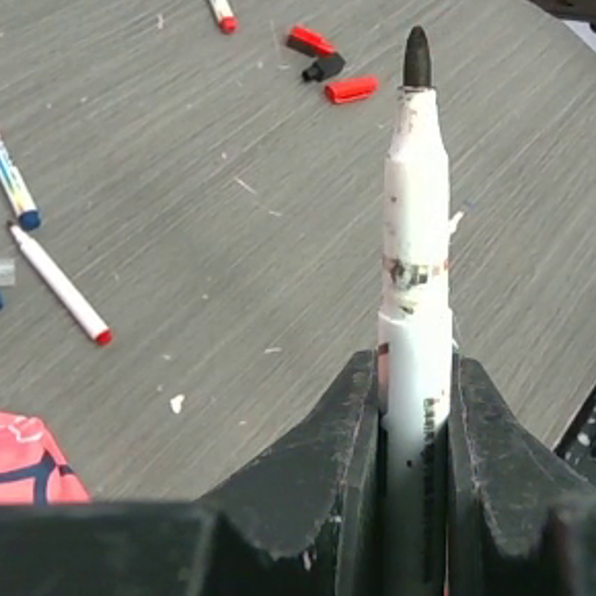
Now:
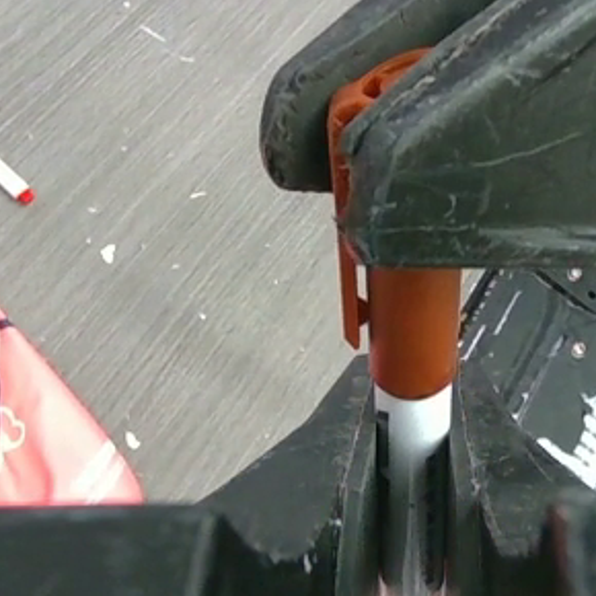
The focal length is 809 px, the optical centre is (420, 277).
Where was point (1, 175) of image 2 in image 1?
[82, 313]
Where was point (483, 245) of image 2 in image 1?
moved
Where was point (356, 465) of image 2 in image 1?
on the gripper
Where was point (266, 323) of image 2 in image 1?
hidden
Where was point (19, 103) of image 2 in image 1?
[110, 243]
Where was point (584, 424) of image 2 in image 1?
out of view
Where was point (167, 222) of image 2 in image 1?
[239, 376]
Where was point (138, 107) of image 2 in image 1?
[223, 257]
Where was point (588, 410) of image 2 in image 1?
out of view
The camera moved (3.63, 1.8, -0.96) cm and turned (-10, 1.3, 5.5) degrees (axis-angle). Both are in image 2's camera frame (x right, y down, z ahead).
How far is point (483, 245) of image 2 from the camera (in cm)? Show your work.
Match in image 1: it moved, so can't triangulate
Estimated depth ≈ 7.8 cm
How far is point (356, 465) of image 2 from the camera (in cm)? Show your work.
Match in image 1: it moves with the camera, so can't triangulate
Estimated depth ≈ 9.5 cm
